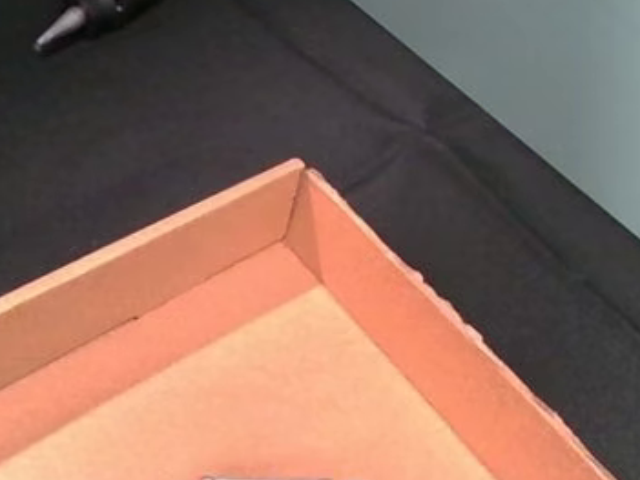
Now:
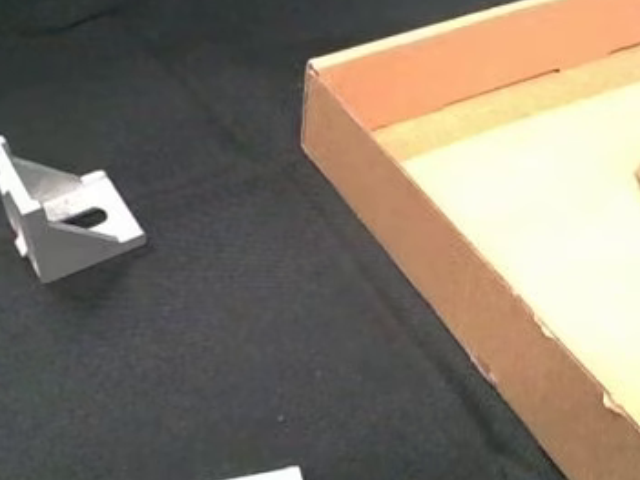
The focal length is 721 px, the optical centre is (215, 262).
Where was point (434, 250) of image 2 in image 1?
out of view
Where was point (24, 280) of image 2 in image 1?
out of view
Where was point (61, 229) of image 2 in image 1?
out of view
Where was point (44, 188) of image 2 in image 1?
out of view
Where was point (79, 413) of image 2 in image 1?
out of view
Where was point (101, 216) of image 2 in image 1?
out of view
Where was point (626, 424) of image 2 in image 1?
out of view
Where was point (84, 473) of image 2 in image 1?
out of view
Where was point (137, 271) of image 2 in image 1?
out of view
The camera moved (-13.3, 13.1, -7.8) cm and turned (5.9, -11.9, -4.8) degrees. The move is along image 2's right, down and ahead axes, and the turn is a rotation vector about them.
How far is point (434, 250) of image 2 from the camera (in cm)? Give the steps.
Same point in image 1: out of view, so can't triangulate
Estimated depth ≈ 22.4 cm
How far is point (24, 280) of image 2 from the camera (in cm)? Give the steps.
Same point in image 1: out of view, so can't triangulate
Estimated depth ≈ 24.6 cm
